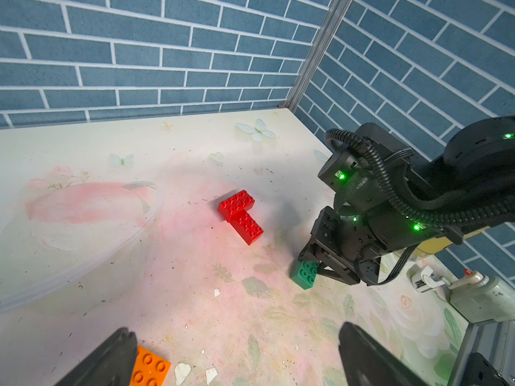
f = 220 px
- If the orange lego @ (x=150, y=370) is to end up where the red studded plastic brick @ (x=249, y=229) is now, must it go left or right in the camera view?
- right
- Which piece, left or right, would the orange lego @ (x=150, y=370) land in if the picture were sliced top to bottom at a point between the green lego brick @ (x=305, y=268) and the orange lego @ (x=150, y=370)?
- left
